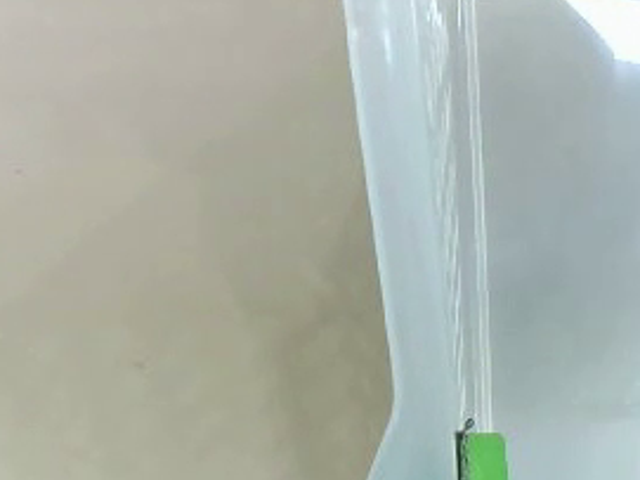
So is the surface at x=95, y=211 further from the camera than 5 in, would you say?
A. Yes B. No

A. Yes

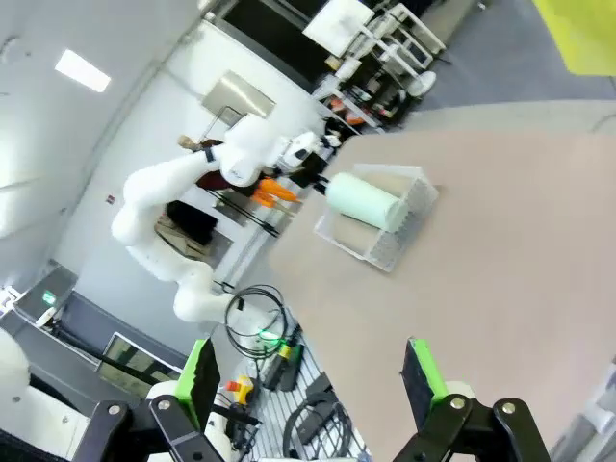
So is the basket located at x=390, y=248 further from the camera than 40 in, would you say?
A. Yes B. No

B. No

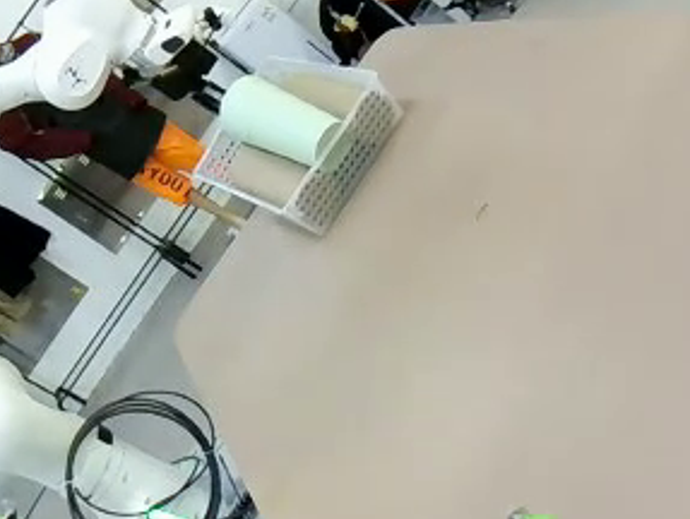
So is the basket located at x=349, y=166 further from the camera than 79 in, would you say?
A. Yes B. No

B. No

